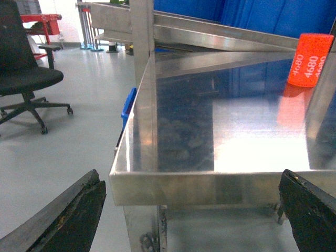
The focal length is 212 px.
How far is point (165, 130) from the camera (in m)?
0.259
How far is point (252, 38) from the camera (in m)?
0.659
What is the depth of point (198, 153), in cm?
21.8
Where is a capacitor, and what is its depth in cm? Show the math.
Position in the image: (310, 60)
Opposite edges: (302, 86), (317, 33)
Size in the image = sqrt((317 - 302)^2 + (86 - 33)^2) = 55 px
True size ≈ 9.3 cm
Depth = focal length * true size / size in the image = 212 * 9.3 / 55 = 35.8 cm
